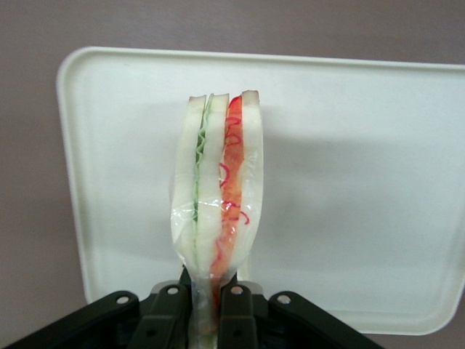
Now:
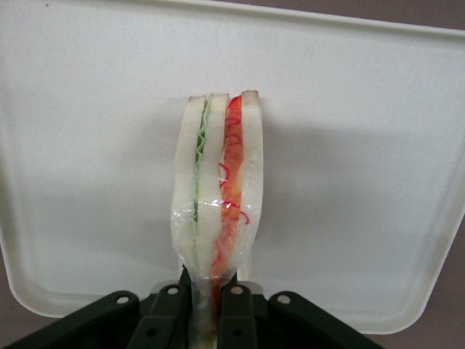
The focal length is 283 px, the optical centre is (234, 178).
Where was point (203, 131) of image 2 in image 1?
moved
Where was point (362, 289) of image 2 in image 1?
[395, 291]
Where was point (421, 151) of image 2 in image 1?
[441, 163]
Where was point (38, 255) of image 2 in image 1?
[106, 269]
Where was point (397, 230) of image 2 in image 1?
[423, 235]
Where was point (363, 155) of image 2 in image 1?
[388, 169]
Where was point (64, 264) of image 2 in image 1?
[127, 276]
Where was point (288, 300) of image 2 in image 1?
on the gripper
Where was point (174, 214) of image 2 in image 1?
moved
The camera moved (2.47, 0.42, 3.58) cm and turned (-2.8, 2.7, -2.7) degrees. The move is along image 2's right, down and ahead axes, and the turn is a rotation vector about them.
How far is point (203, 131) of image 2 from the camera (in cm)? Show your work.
Same point in image 1: it moved, so can't triangulate
Depth by eye ≈ 15.8 cm
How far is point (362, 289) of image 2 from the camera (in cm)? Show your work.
Same point in image 1: (395, 291)
Lens distortion: small
With the camera's turn undone = (395, 291) rotated by (2.8, -2.7, 2.7) degrees = (370, 280)
Parallax in y = 280 - 289 = -9 px, too small to triangulate
Depth by eye ≈ 26.9 cm
